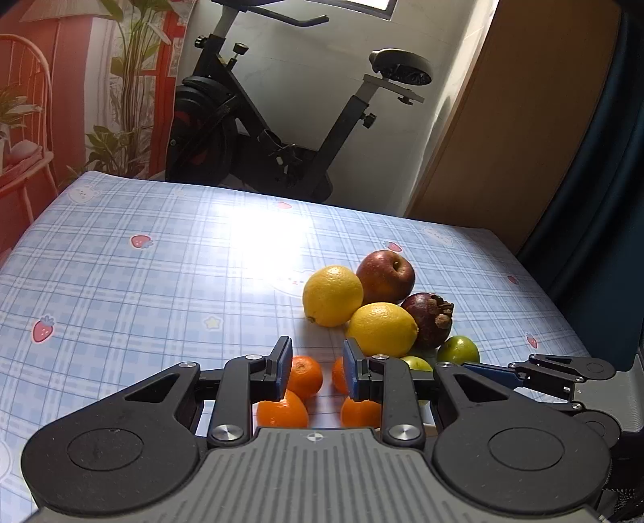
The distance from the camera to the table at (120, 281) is 26.3 centimetres.
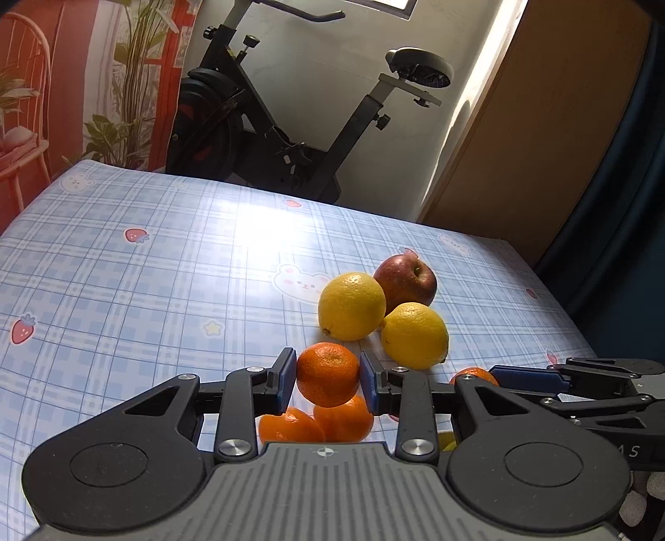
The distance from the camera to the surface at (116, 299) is 22.2 centimetres.
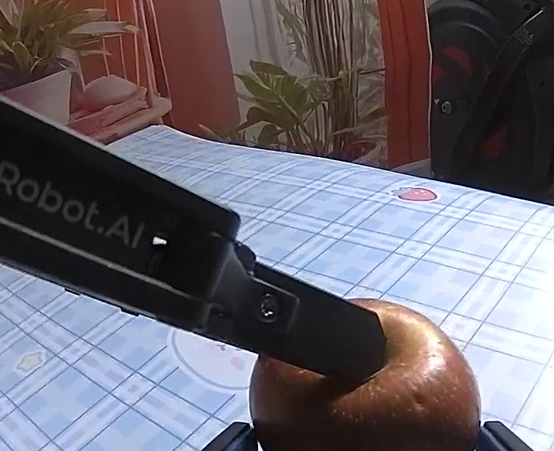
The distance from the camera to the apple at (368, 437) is 11.6 centimetres.
